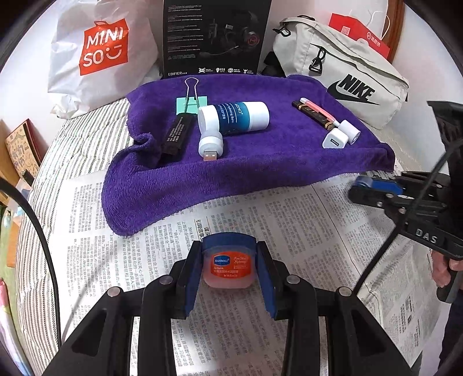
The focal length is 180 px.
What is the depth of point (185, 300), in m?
0.069
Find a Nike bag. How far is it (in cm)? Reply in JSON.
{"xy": [356, 75], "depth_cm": 23.8}
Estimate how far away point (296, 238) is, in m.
0.140
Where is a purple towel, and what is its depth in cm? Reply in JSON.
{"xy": [285, 154], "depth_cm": 13.9}
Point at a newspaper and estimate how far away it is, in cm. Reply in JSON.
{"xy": [325, 238], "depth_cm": 14.1}
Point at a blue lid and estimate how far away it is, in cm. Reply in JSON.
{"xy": [220, 238], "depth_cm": 11.3}
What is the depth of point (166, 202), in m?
0.130
